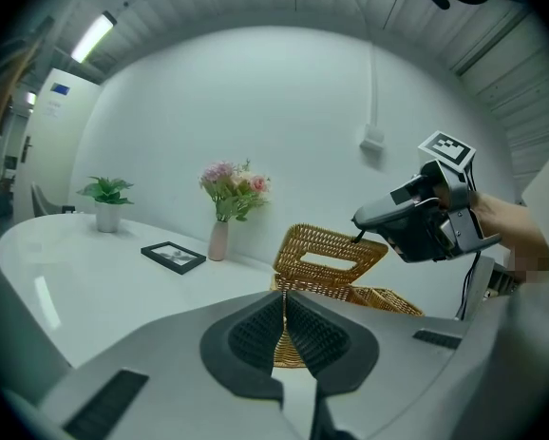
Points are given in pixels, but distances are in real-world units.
Q1. What's the distance between the point at (343, 238) and the point at (368, 103)?
A1. 719 mm

Q2. Which has the larger depth value, the point at (158, 184) or the point at (207, 182)?
A2. The point at (158, 184)

Q3. I'd like the distance from the camera to the point at (368, 103).
A3. 485 mm

Q4. The point at (263, 246) or the point at (343, 238), which one's closer?
A4. The point at (343, 238)

Q5. If I'm looking through this camera, how far away is the point at (268, 313)?
A5. 85 mm

Q6. If you stretched a string from the point at (263, 246) straight to the point at (207, 182), how long would it be?
A6. 306 mm

Q7. How far apart, point to point, are the point at (360, 125) and the point at (268, 313)?
A7. 725 mm

Q8. How much distance separates the camera from the point at (360, 125)?
A8. 495 mm

